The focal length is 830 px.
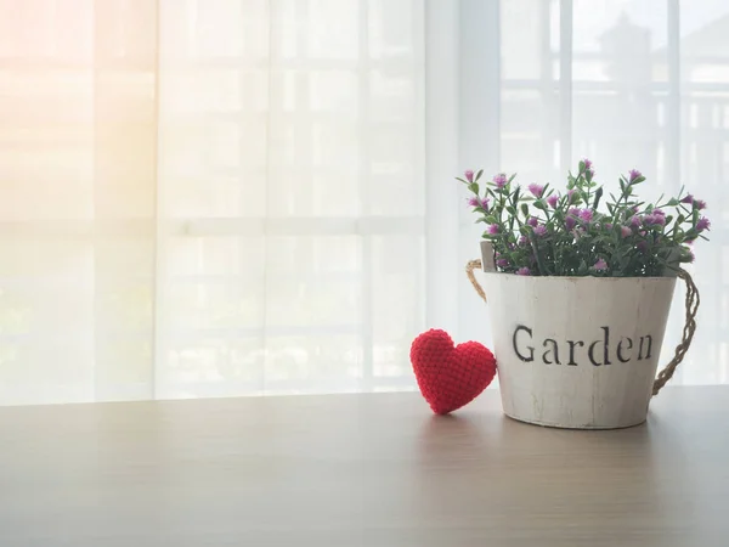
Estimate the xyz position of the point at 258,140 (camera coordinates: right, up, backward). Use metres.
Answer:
(-0.25, 0.32, -1.98)

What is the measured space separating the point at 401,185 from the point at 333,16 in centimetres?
44

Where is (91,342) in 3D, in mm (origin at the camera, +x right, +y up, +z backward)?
(-641, -161, -1959)

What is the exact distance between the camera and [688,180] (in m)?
2.12

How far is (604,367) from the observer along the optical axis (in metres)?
0.74

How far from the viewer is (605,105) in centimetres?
212

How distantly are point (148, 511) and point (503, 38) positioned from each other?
5.97 feet

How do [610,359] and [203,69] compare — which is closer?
[610,359]

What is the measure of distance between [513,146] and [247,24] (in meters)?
0.71

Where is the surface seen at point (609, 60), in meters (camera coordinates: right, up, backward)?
(0.62, 0.54, -2.11)

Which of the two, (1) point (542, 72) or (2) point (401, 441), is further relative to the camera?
(1) point (542, 72)

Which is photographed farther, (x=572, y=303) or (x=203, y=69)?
(x=203, y=69)

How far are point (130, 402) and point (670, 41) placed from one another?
5.78 ft

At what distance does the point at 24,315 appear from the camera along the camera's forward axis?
1.94 metres

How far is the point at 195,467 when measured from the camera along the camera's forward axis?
1.94ft

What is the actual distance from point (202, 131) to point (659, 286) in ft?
4.70

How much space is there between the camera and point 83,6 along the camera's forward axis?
1955mm

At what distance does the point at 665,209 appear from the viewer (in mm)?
2088

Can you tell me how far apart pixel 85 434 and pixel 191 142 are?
4.44 feet

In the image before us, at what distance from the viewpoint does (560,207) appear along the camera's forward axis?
768 mm

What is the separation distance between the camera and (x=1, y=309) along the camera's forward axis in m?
1.93
